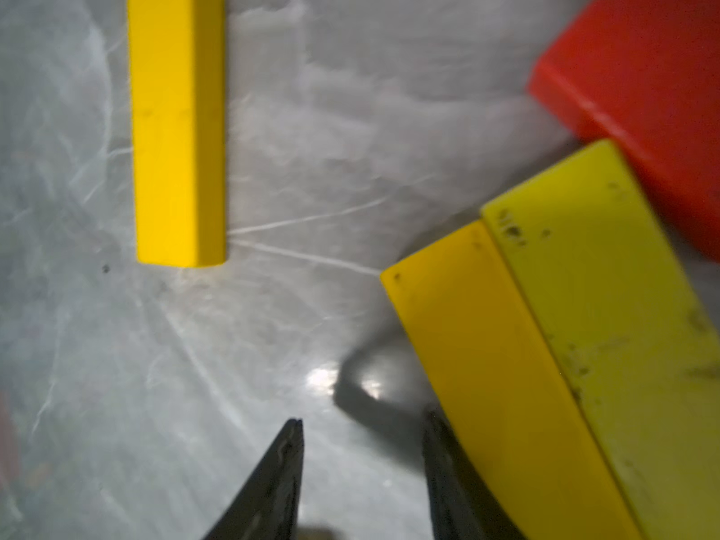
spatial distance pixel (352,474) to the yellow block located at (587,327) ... 8.7 cm
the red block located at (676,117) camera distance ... 6.3 cm
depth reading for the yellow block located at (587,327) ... 6.7 cm
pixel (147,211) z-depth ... 10.7 cm
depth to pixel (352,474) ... 10.9 cm
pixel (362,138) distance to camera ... 9.5 cm
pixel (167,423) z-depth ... 13.7 cm
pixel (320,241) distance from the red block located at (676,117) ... 8.9 cm
